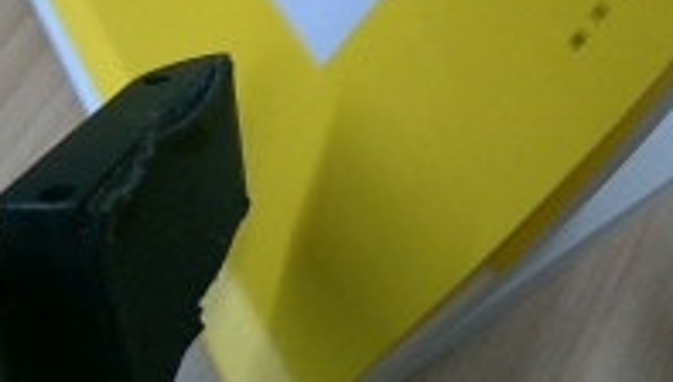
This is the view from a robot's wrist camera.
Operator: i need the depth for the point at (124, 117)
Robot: Roughly 0.084 metres.
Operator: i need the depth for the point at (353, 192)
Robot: Roughly 0.113 metres.
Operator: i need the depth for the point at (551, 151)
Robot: Roughly 0.091 metres.
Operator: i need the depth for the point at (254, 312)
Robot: Roughly 0.123 metres.
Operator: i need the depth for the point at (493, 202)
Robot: Roughly 0.096 metres.
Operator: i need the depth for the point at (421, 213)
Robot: Roughly 0.104 metres.
